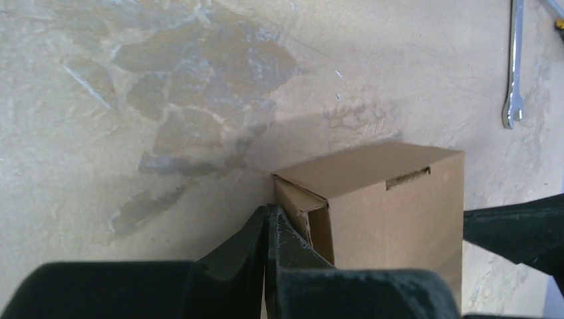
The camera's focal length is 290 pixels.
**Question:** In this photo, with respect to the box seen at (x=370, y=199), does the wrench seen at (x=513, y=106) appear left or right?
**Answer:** right

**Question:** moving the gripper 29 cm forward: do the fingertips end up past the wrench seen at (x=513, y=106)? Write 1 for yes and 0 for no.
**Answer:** 1

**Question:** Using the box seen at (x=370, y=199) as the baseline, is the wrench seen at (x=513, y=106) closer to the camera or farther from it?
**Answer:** farther

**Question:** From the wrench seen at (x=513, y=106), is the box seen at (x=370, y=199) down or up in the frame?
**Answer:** down

